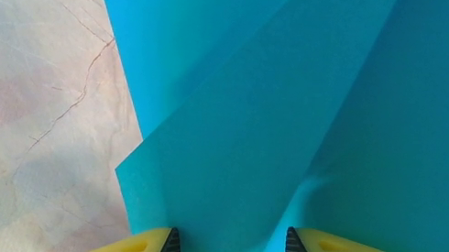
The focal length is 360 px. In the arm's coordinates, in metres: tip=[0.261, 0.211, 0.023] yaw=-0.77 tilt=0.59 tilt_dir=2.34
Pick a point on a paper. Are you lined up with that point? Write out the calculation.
Paper: pixel (304, 72)
Spot straight below the gripper: (243, 233)
Gap right in the image ~ 0.012 m
Gap up in the image ~ 0.046 m
Image right, in the arm's axes = (cos(yaw), sin(yaw)) = (cos(-0.77), sin(-0.77)) = (0.718, -0.696)
Image up, in the arm's axes = (-sin(yaw), cos(yaw)) = (0.696, 0.718)
Move = gap right * image right + gap up * image up = 0.012 * (0.718, -0.696) + 0.046 * (0.696, 0.718) = (0.041, 0.025) m
Goal = tip + move = (0.261, 0.211) + (0.041, 0.025) = (0.302, 0.236) m
Length of the move = sqrt(0.041**2 + 0.025**2) = 0.048 m
Lined up (within 0.02 m)? 0.048 >= 0.02, so no
